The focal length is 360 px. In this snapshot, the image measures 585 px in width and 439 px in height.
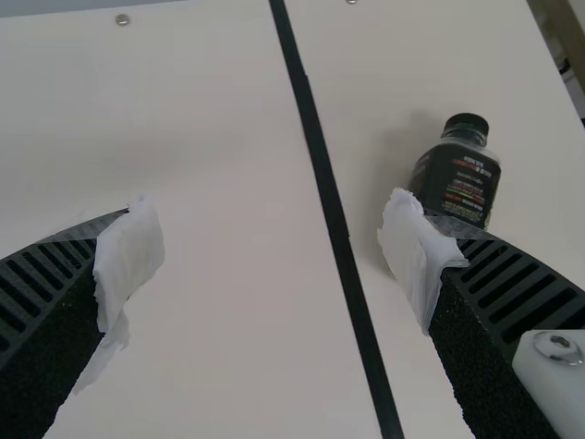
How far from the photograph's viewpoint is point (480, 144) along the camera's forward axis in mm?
326

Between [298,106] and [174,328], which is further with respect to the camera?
[298,106]

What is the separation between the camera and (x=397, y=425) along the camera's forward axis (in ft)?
1.025

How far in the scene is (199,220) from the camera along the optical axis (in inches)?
13.26

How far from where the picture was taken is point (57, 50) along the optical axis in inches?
14.23

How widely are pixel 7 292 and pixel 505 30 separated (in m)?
0.543

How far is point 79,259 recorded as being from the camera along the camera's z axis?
82 millimetres

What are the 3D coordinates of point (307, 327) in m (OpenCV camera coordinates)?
(0.013, 0.097, 0.325)

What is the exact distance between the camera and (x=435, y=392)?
0.322 metres

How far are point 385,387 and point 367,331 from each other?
1.99 inches

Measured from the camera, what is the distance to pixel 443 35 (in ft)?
1.385

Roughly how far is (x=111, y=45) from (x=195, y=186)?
177mm

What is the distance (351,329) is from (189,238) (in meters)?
0.169

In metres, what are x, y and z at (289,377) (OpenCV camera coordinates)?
(-0.002, 0.137, 0.314)

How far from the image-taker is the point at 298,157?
0.363 metres

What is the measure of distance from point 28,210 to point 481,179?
0.397 metres

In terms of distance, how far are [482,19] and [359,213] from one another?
11.84 inches

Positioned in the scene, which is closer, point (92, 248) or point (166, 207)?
point (92, 248)

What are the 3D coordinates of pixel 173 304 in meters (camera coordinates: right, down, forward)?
(-0.104, 0.074, 0.316)

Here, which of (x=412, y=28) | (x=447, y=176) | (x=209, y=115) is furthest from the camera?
(x=412, y=28)

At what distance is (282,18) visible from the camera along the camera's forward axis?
402 millimetres

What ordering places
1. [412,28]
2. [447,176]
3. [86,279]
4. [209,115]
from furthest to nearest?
[412,28] > [209,115] > [447,176] > [86,279]

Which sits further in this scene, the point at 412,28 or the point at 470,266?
the point at 412,28
